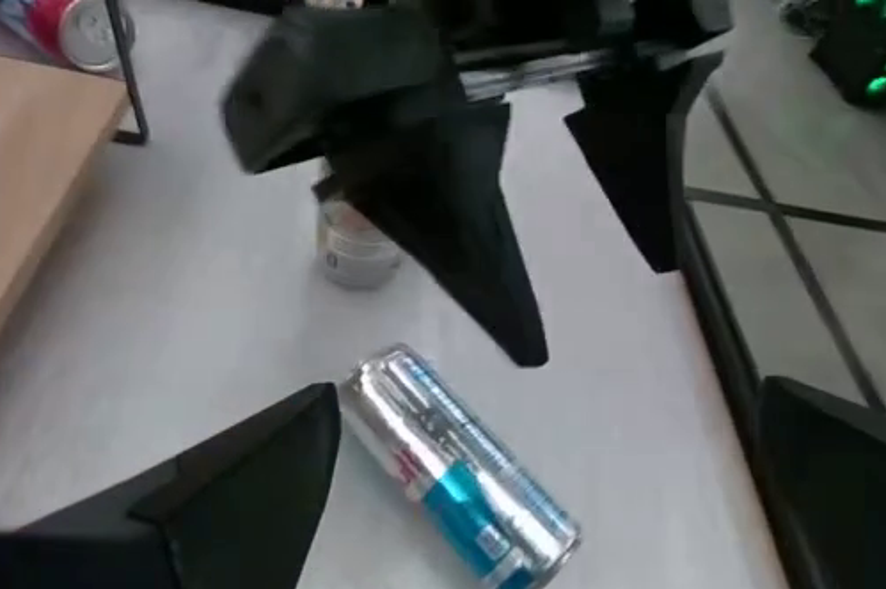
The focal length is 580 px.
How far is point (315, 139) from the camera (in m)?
0.15
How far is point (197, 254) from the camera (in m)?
0.36
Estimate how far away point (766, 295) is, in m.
1.85
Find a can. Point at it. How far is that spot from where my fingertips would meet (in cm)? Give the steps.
Where the fingertips would meet: at (548, 418), depth ≈ 10.9 cm
Can: at (501, 520), depth ≈ 26.4 cm
Ahead = object depth - fingertip depth = 26.4 - 10.9 = 15.5 cm
Right of the fingertips ≈ -0.6 cm
Down from the fingertips ≈ 7.3 cm
Straight-line distance = √(ahead² + right² + down²) = √(15.5² + (-0.6)² + 7.3²) = 17.1 cm
